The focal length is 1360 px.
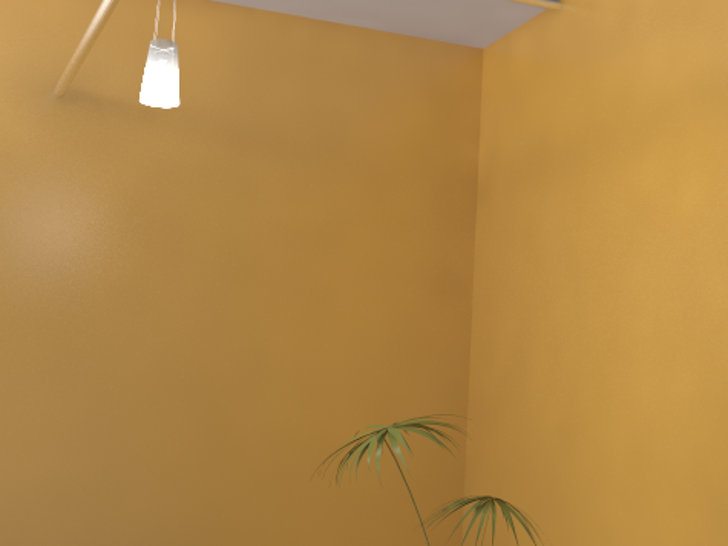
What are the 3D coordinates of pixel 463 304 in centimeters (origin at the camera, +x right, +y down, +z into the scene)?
(65, 20, 878)

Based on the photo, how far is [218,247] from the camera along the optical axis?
8.27m

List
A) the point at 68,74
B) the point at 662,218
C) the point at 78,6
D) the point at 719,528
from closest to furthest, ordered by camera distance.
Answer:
the point at 719,528
the point at 662,218
the point at 68,74
the point at 78,6

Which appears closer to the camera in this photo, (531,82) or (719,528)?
(719,528)

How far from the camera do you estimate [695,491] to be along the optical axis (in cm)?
619

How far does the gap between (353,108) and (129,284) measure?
5.96 ft

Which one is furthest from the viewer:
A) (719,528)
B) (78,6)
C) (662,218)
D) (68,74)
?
(78,6)

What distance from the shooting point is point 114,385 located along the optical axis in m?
7.97

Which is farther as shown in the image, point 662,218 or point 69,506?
point 69,506

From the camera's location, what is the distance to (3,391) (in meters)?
7.76

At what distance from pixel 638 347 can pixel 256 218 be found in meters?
2.68

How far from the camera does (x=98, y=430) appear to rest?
26.0 ft

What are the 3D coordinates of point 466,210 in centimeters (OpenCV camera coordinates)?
(67, -41, 886)

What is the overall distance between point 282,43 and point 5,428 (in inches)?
113

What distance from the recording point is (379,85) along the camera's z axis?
8.75 m

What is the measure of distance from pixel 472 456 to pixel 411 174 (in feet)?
6.05

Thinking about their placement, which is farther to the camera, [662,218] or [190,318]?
[190,318]

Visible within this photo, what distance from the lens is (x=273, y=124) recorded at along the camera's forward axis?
8.48 m

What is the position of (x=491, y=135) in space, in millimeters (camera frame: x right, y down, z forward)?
(826, -889, 8776)

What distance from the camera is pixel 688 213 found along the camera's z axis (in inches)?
255

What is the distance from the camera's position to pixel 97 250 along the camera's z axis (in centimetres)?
803

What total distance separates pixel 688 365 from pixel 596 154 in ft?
5.06

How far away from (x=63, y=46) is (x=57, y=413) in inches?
84.0
